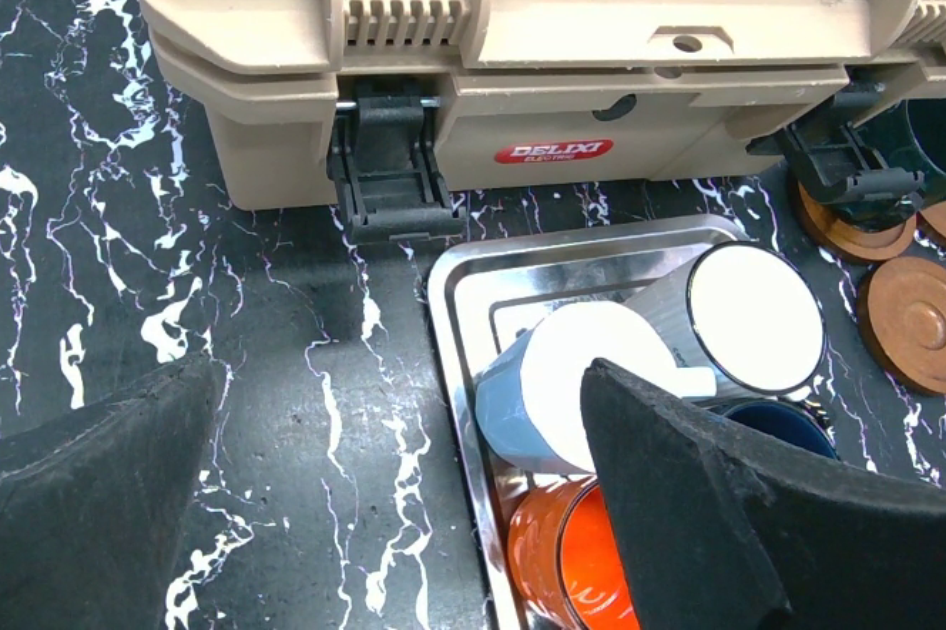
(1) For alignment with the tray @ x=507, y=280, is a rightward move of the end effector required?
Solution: Yes.
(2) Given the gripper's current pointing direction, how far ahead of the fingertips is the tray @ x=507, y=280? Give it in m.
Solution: About 0.196 metres.
